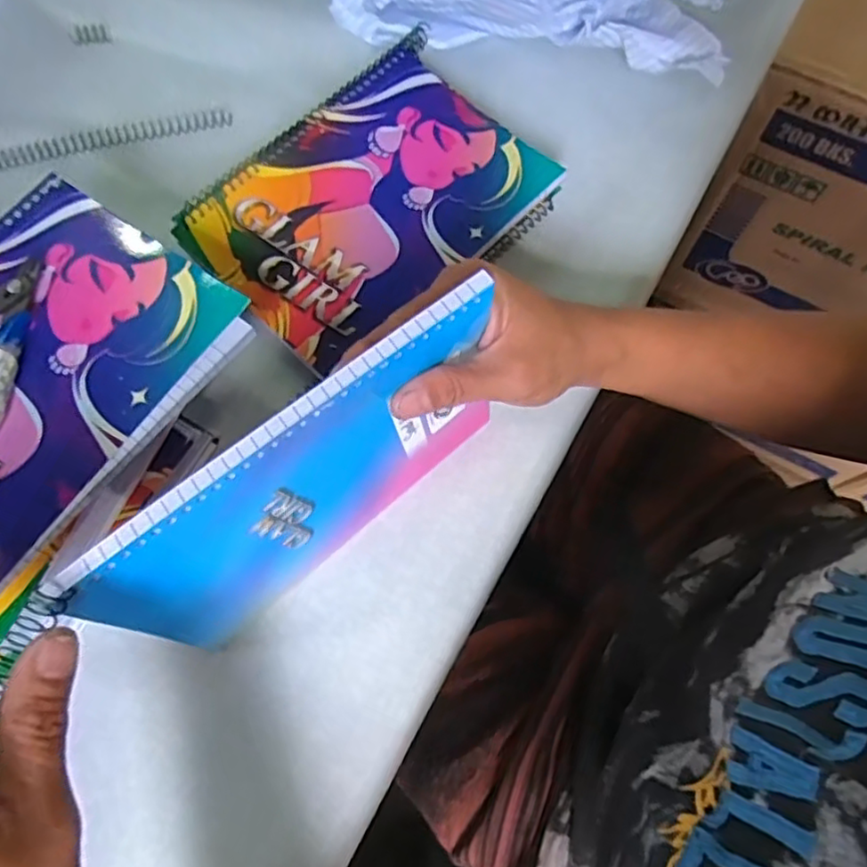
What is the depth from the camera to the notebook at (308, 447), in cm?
30.4
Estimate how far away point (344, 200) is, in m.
0.400
